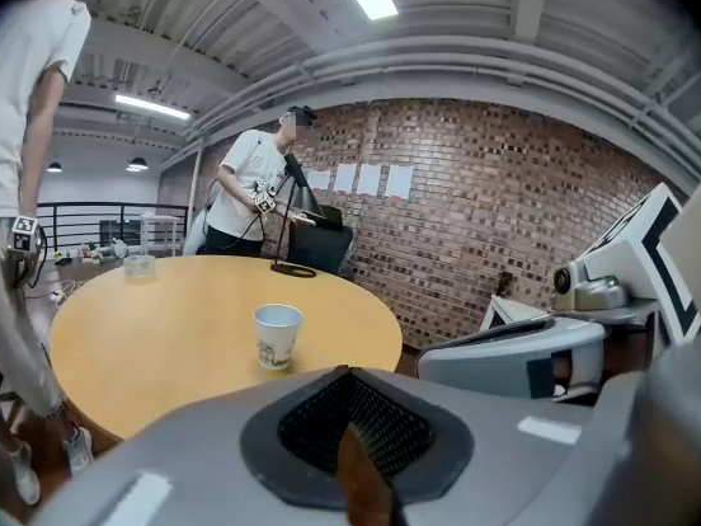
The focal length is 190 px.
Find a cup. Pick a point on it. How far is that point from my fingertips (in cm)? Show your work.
Where the fingertips would meet: at (360, 363), depth ~ 11.0 cm
Cup: at (277, 334), depth ~ 26.5 cm
Forward = object depth - fingertip depth = 26.5 - 11.0 = 15.5 cm
Right of the fingertips ~ -11.0 cm
Down from the fingertips ~ 3.3 cm
Straight-line distance = sqrt(forward**2 + right**2 + down**2) = sqrt(15.5**2 + (-11.0)**2 + 3.3**2) = 19.3 cm
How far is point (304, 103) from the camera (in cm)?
195.6
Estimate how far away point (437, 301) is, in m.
1.524
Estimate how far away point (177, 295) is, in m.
0.414
